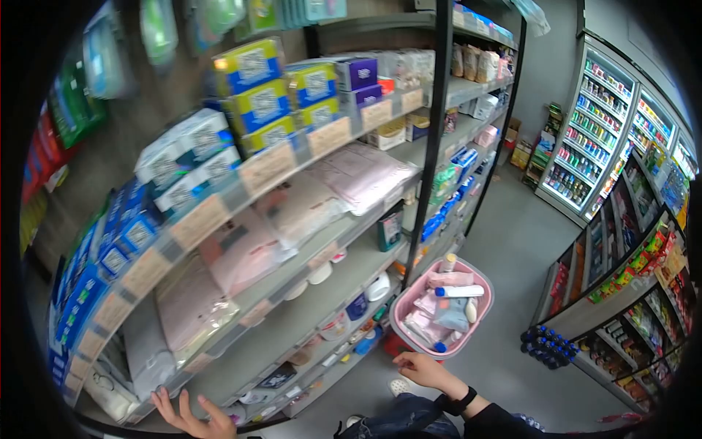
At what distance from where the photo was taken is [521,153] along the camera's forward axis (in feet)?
7.567

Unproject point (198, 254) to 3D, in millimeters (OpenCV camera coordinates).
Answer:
(-286, 42, 312)

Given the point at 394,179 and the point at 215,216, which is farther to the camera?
the point at 394,179

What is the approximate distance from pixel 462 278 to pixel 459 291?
0.292ft

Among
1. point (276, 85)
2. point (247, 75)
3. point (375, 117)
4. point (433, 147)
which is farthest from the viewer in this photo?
point (433, 147)

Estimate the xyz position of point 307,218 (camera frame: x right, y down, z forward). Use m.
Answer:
(-0.088, -0.018, 0.349)

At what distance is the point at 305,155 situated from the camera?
21.9cm

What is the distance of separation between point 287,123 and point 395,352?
4.356 feet

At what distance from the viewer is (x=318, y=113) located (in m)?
0.208

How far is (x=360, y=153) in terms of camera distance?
0.478m

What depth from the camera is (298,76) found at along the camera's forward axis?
16.7 centimetres

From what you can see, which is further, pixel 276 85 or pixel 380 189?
pixel 380 189

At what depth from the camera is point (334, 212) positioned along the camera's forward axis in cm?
37.1

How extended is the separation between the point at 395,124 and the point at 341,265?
379 mm

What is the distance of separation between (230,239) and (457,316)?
30.15 inches

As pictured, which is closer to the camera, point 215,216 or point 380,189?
point 215,216

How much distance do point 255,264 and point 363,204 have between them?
0.201 m

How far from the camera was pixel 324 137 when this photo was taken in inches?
8.70

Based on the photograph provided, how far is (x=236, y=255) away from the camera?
0.296m

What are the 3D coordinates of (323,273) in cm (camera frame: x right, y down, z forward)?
(-10.3, 11.3, 56.7)

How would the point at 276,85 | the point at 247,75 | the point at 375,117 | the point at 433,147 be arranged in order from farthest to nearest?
the point at 433,147, the point at 375,117, the point at 276,85, the point at 247,75

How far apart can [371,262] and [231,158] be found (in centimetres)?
45.8

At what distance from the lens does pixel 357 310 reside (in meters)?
0.709
